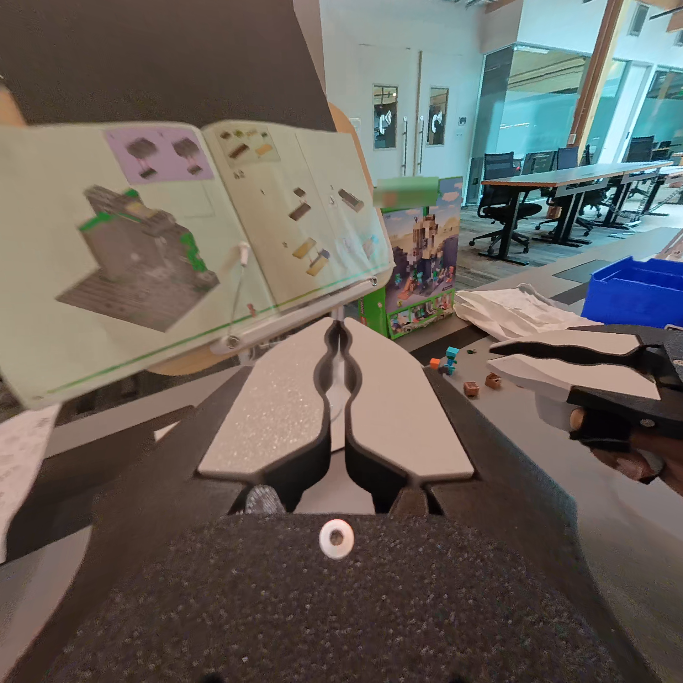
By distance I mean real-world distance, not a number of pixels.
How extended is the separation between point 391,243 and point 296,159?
22.1cm

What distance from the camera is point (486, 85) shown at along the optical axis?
499.2cm

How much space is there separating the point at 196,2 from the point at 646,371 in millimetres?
478

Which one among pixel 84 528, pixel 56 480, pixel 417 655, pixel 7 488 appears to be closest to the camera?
pixel 417 655

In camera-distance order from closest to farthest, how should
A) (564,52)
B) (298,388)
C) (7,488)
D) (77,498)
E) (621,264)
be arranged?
(298,388) < (7,488) < (77,498) < (621,264) < (564,52)

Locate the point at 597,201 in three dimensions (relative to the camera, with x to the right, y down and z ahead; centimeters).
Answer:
(315.5, -172.8, 352.8)

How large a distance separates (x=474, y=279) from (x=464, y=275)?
0.119 m

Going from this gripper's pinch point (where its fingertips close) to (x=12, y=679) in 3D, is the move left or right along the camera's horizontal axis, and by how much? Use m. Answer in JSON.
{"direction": "left", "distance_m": 0.042}

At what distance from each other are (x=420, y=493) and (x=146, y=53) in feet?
1.191

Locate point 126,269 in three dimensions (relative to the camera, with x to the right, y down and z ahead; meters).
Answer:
(-0.165, -0.055, 0.220)

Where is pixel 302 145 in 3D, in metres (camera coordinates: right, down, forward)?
(-0.043, -0.213, 0.312)

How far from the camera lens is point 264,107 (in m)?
0.292

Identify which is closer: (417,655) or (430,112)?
(417,655)

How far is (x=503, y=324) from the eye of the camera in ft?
1.783

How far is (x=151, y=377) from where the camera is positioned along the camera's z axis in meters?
1.707

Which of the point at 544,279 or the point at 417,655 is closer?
the point at 417,655

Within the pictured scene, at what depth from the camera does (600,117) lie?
4.957 meters

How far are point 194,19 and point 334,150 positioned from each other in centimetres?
16.3

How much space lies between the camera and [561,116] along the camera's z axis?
4823 mm

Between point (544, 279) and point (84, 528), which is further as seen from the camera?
point (544, 279)

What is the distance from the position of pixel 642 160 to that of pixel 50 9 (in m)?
6.672

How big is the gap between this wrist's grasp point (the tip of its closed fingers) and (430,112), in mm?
6267

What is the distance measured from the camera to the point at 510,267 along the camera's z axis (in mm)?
2923

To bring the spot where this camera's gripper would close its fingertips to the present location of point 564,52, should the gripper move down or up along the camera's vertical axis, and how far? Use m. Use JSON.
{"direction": "up", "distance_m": 4.798}

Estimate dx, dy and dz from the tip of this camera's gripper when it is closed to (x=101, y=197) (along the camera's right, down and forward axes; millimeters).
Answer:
(-177, -97, 69)

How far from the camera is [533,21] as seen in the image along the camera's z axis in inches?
170.08

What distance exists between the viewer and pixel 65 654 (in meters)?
0.037
